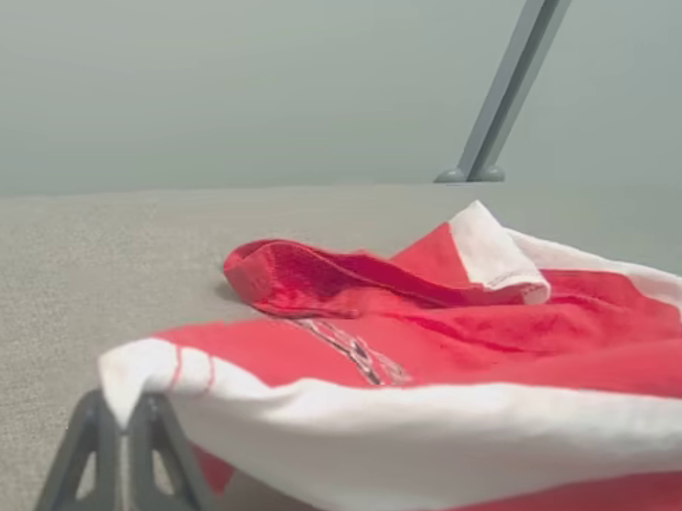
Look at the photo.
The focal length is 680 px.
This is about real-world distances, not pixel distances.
The distance of point column 456, row 133 from point column 231, row 100 is about 32.1 centimeters.
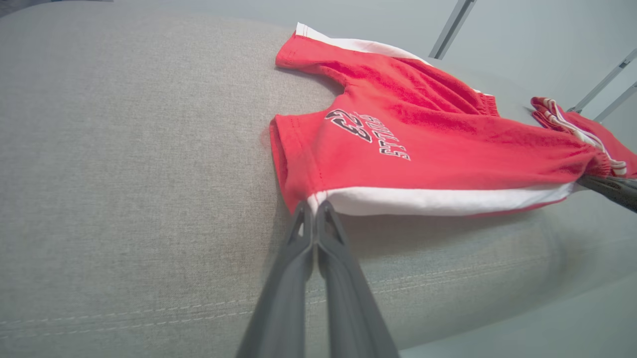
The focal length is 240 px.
The distance of the garment at pixel column 423, row 144 from point column 481, row 314 is about 16.7 centimeters.
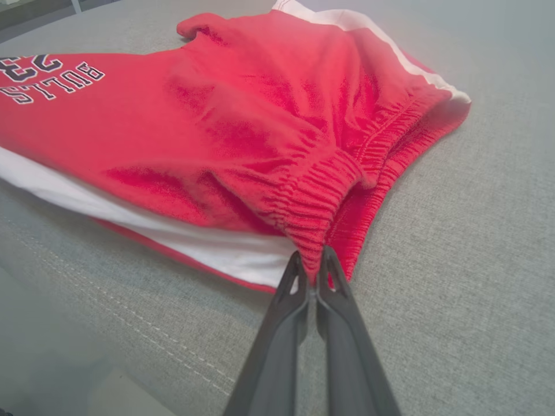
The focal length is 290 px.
The distance of the garment at pixel column 216, row 126 from point column 218, row 305 is about 10.2 centimeters.
